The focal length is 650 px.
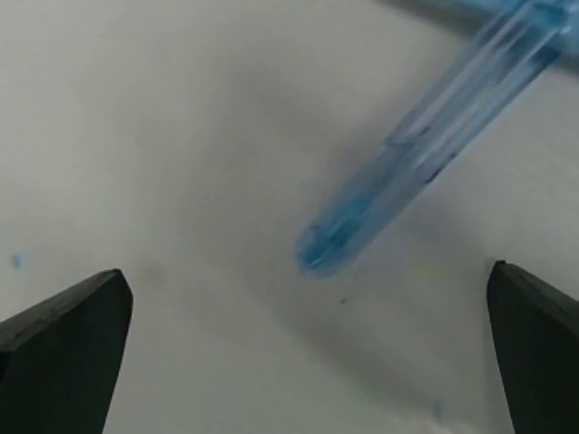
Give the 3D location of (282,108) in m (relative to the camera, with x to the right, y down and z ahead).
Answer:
(-0.002, -0.027, 0.161)

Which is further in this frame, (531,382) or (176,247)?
(176,247)

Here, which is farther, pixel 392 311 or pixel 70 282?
pixel 70 282

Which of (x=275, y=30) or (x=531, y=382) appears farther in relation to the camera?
(x=275, y=30)

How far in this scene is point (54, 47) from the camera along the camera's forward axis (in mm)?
184

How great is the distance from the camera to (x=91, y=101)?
7.14 inches

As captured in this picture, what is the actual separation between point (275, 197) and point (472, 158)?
0.164ft

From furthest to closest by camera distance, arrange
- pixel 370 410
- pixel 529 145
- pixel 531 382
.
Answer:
pixel 370 410 → pixel 529 145 → pixel 531 382

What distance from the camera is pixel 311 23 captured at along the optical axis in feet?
0.511

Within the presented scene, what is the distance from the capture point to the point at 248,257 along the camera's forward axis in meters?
0.169

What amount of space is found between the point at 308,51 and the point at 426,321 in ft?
0.235

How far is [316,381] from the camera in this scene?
0.543 feet

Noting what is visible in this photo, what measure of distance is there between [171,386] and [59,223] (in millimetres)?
57

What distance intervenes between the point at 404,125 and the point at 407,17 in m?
0.025

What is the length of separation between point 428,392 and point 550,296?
4.8 centimetres

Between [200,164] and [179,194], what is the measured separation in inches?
0.40

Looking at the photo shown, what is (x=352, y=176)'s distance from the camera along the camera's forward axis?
156mm

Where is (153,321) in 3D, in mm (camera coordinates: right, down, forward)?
(-37, 29, 182)

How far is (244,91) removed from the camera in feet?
0.539

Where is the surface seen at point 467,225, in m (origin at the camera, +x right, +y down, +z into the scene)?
(0.041, 0.002, 0.148)

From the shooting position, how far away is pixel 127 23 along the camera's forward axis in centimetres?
17.5

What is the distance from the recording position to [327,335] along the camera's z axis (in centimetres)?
16.3

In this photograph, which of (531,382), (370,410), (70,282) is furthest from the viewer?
(70,282)
